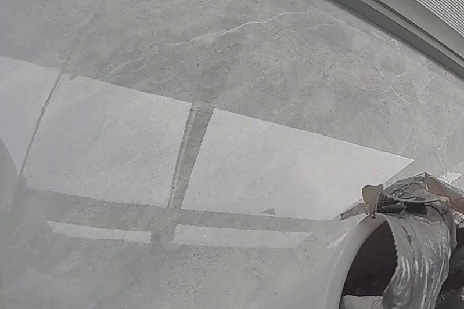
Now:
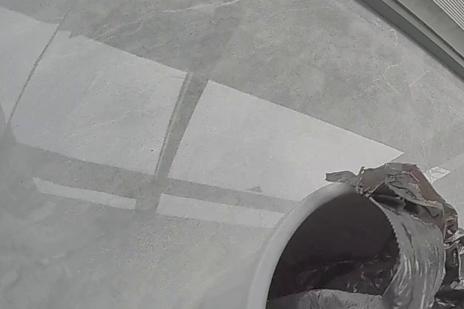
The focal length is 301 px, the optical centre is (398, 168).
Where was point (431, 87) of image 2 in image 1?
[438, 93]
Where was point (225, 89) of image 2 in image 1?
[239, 118]
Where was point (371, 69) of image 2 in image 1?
[378, 82]
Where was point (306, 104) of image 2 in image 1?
[321, 124]
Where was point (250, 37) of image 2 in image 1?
[257, 63]
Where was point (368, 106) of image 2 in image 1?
[381, 119]
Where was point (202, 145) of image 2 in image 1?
[224, 177]
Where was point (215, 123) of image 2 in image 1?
[234, 153]
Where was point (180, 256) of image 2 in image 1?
[216, 293]
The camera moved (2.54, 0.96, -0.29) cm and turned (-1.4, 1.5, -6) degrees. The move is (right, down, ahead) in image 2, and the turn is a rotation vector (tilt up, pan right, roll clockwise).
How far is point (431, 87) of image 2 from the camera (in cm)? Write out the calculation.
Same point in image 1: (438, 93)
Lens distortion: small
Without the rotation = (438, 93) rotated by (1.4, -1.5, 6) degrees = (438, 90)
Parallax in x = 438 - 431 = 7 px, too small to triangulate
Estimated depth ≈ 103.2 cm
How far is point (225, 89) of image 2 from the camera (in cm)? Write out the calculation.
Same point in image 1: (239, 118)
Lens distortion: too large to triangulate
Estimated depth ≈ 42.8 cm
